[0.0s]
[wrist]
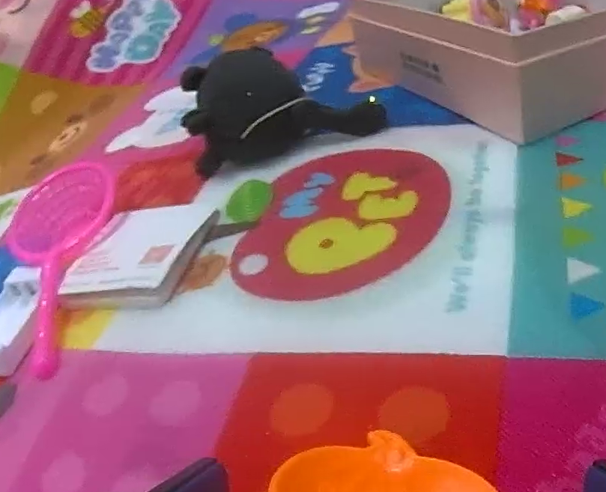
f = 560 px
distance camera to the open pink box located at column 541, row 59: 0.27 m.
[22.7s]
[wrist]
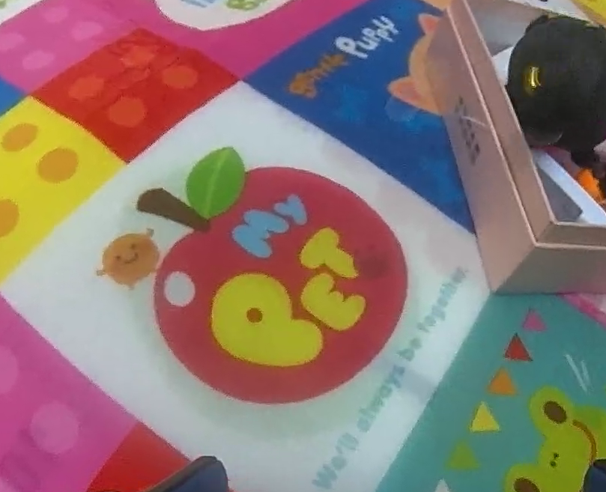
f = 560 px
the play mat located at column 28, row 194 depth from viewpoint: 0.28 m.
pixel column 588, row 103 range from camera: 0.28 m.
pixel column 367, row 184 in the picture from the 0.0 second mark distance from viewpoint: 0.31 m.
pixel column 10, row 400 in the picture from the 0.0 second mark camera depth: 0.25 m.
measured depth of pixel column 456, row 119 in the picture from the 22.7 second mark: 0.33 m.
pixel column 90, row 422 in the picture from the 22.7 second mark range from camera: 0.22 m.
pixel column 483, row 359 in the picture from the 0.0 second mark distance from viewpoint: 0.19 m.
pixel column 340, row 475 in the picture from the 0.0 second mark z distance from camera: 0.14 m.
